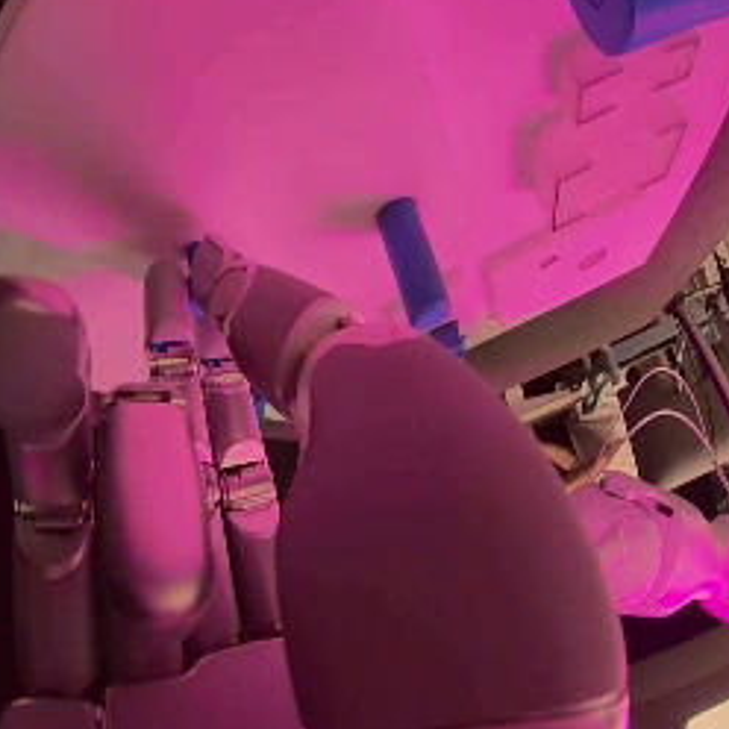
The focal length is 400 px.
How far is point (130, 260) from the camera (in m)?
0.15
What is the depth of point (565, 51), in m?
0.10
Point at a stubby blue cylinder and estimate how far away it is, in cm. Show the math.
Pixel: (413, 260)
Edges: (394, 200), (434, 326)
Size in pixels = √((434 − 394)² + (326 − 200)²) = 132 px
Actual size ≈ 4.3 cm
Depth = focal length × actual size / size in pixels = 400 × 4.3 / 132 = 13.0 cm
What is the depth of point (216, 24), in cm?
8.1
